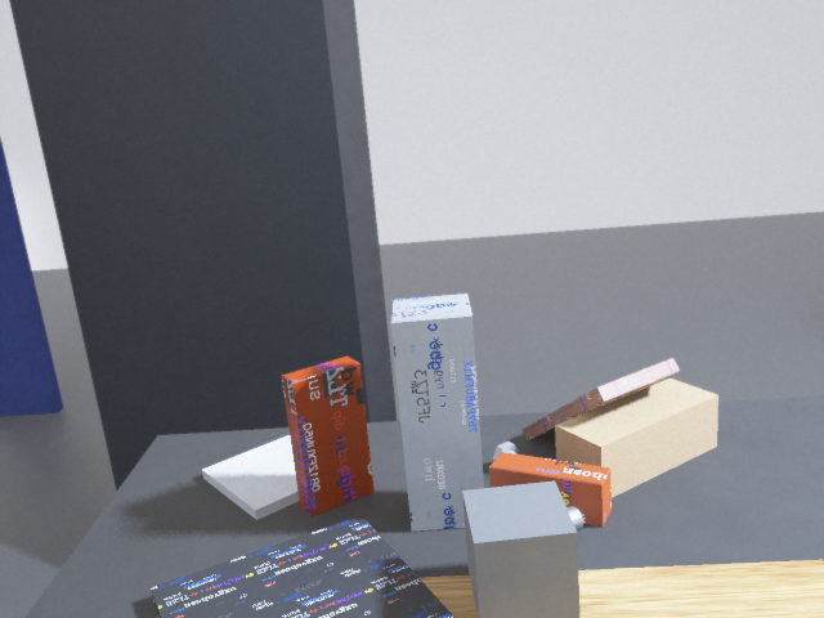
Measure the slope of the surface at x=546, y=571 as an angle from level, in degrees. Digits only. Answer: 90
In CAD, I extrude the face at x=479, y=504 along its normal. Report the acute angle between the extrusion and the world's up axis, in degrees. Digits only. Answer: 0
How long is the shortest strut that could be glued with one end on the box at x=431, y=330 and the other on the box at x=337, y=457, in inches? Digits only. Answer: 1.1
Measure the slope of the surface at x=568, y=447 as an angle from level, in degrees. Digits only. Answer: 90
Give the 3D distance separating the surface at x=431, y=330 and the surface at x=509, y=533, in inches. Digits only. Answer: 5.2
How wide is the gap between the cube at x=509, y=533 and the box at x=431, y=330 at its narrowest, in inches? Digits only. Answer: 1.8
